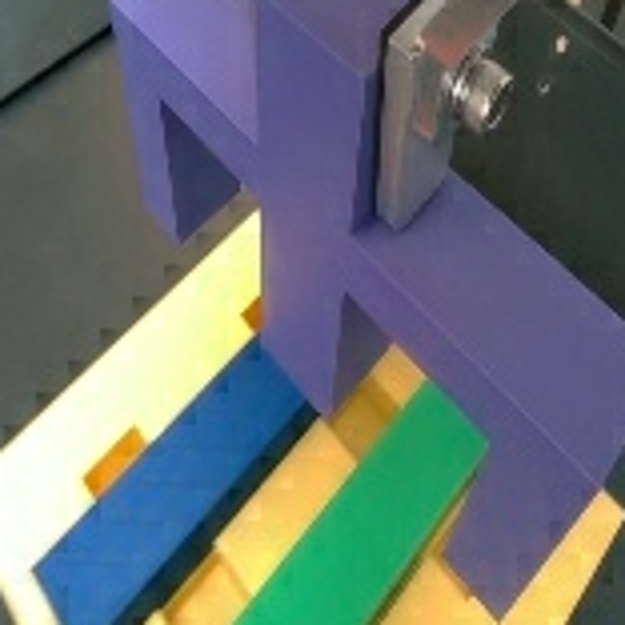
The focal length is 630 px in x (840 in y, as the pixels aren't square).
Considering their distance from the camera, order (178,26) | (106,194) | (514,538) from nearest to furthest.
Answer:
1. (514,538)
2. (178,26)
3. (106,194)

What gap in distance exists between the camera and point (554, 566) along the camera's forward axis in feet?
0.971

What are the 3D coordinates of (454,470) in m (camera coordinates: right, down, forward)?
(0.064, 0.053, 0.284)

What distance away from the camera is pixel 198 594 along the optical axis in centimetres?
30.9

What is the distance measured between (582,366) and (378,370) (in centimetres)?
20.7

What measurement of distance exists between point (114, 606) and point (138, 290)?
189mm

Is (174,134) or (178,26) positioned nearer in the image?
(178,26)

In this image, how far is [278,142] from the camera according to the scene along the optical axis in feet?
0.476

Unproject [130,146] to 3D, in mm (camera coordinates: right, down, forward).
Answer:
(-137, -94, 464)

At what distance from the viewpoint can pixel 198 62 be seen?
0.543 ft

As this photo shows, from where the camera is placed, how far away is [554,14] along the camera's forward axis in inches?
12.28

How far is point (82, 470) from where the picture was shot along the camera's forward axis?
30.9 centimetres

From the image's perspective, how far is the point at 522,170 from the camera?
0.365 m

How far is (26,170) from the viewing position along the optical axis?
453 mm

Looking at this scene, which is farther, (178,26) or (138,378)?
(138,378)

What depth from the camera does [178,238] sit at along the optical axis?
8.80 inches

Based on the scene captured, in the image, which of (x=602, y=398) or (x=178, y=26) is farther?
(x=178, y=26)

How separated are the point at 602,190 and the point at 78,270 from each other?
32.7 centimetres

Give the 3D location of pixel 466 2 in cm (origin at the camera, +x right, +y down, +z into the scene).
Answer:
(2.8, -4.2, 11.0)

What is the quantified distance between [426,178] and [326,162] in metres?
0.022

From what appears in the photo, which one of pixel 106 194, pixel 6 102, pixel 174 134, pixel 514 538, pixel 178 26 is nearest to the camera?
pixel 514 538

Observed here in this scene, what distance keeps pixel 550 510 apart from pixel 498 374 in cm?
2.5

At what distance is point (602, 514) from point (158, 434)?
0.220 m
